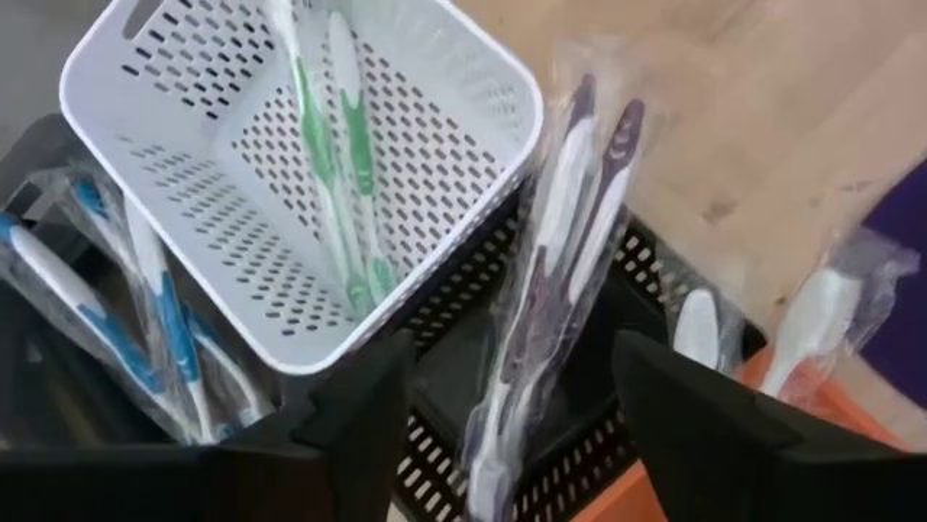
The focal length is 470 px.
Q1. Would the white basket @ x=178, y=106 be cut away before the middle if you cropped the photo bit by bit from its right side?
A1. no

Q2. If a spotlight crossed the photo starting at the left edge, would it light the white basket @ x=178, y=106 before or after lighting the centre?
A2. before

